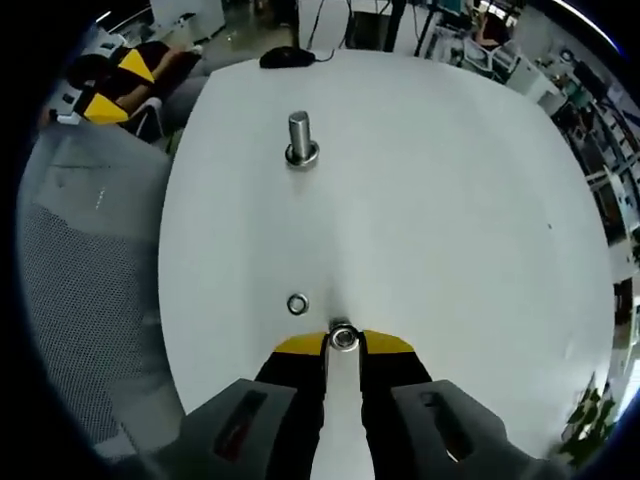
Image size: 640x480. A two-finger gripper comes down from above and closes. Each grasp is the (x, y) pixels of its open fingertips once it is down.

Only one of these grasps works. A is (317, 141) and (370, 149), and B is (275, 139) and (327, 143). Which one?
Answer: B

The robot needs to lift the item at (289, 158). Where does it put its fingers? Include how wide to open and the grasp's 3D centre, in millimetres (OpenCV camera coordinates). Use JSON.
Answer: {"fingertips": [[280, 143], [321, 137]], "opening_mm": 41, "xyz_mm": [-35, -97, 190]}

